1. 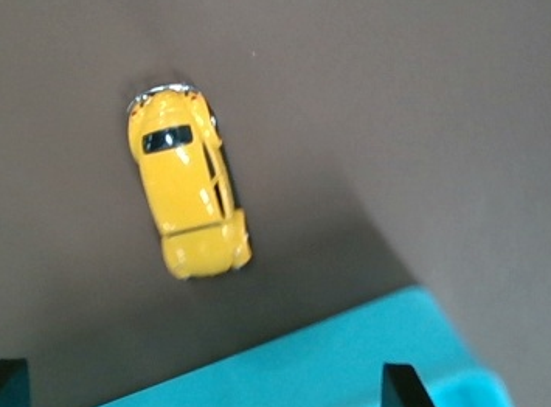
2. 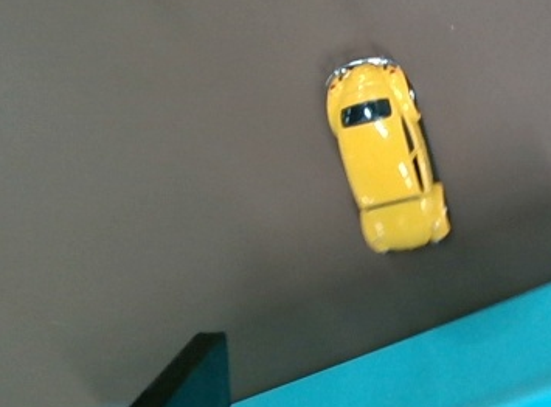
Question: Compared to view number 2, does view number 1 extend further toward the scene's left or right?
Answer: right

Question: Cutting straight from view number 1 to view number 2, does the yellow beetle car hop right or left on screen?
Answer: right

